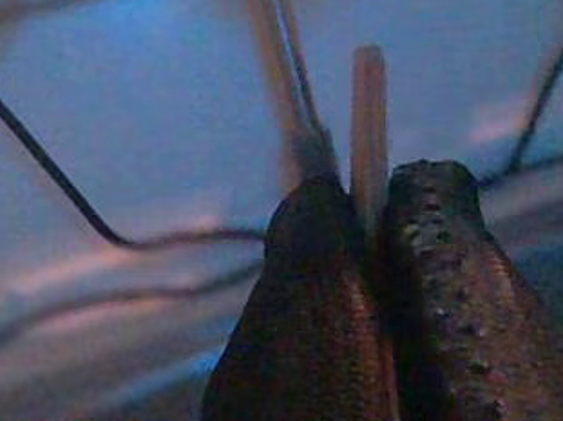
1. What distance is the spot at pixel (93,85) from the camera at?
423 millimetres
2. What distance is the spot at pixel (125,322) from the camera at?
450 millimetres
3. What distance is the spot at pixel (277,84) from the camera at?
447 millimetres
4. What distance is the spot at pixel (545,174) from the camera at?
489 millimetres
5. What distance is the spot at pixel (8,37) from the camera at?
405 millimetres
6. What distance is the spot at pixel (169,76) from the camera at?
432 millimetres
